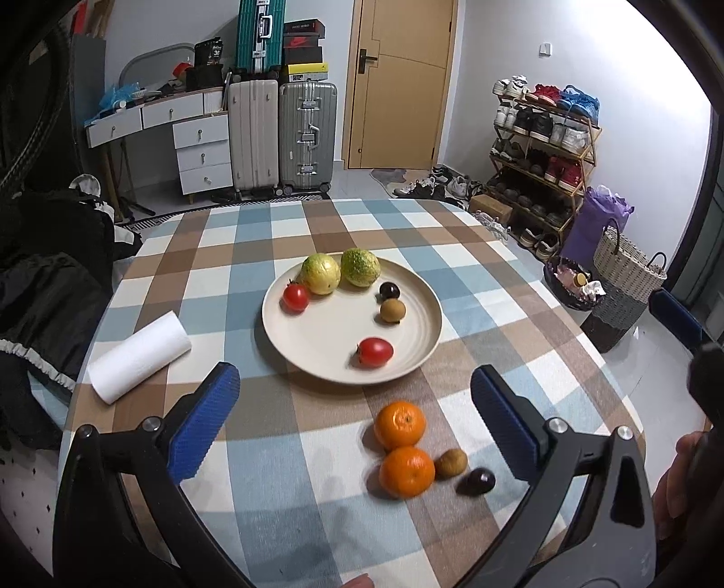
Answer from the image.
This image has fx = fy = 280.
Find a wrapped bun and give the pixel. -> I can't answer that: there isn't a wrapped bun in the photo.
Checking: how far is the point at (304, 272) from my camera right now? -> It's 36.9 centimeters away.
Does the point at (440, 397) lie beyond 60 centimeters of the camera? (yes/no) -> No
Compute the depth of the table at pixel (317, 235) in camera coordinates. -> Roughly 52.6 centimeters.
